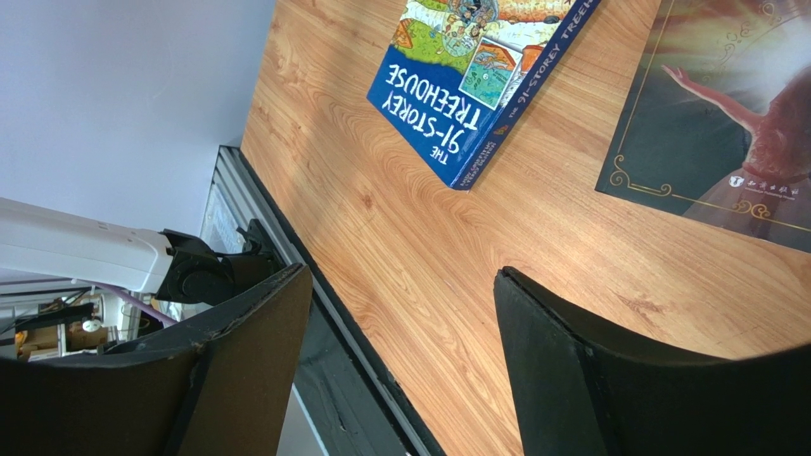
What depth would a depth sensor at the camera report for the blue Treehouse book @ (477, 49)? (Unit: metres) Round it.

Estimated at 0.28 m.

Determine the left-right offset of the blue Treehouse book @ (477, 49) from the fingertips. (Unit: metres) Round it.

My estimate is 0.05 m right.

